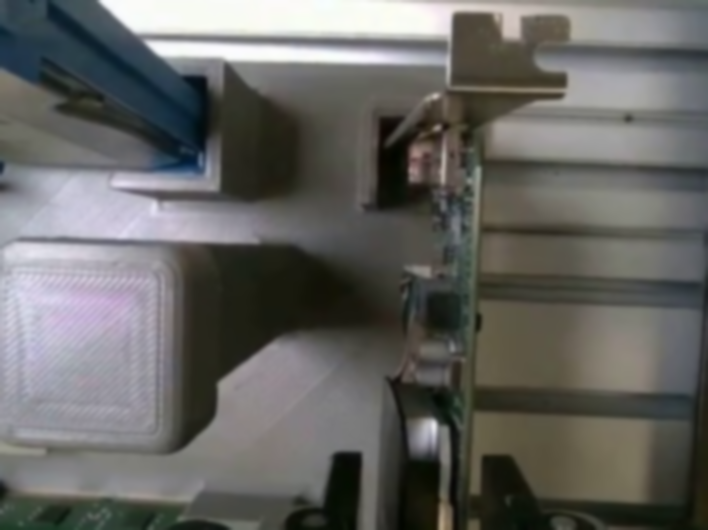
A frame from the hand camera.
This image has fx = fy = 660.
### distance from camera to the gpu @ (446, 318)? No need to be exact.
16 centimeters

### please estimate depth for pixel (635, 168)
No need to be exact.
22 centimeters

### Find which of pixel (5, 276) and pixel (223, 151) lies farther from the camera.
pixel (223, 151)

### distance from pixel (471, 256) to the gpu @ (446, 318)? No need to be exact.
2 centimeters

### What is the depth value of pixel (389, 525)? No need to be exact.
16 centimeters

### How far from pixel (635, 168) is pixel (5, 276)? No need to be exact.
20 centimeters

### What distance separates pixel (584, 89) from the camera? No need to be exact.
23 centimeters

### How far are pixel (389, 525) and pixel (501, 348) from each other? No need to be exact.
9 centimeters

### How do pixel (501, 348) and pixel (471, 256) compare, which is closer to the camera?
pixel (471, 256)

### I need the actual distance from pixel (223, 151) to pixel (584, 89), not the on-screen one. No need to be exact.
12 centimeters

